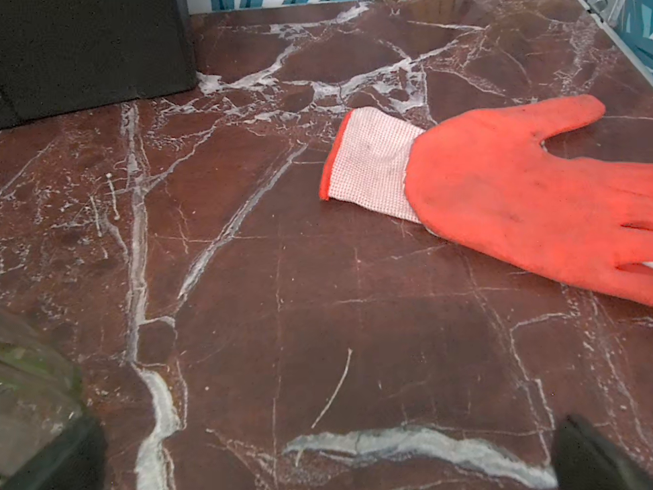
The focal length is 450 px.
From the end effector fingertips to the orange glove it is 18.9 centimetres.
